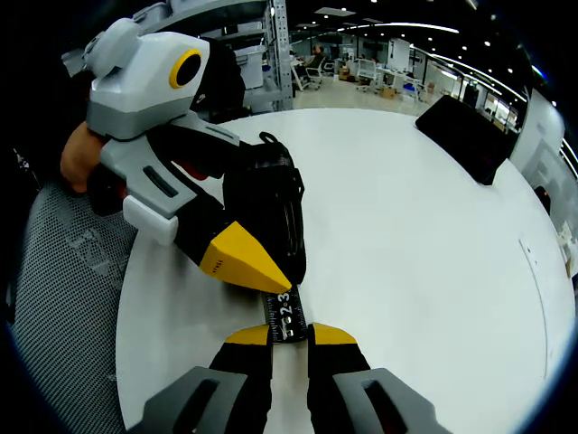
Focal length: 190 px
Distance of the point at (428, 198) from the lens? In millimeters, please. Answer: 198 mm.
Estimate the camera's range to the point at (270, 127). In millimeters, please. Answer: 334 mm.
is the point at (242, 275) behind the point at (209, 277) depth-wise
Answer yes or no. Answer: No.
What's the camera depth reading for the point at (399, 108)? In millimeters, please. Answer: 2400 mm.
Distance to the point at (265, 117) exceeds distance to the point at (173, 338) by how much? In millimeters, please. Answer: 259 mm.
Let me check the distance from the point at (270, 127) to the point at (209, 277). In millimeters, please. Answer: 301 mm.
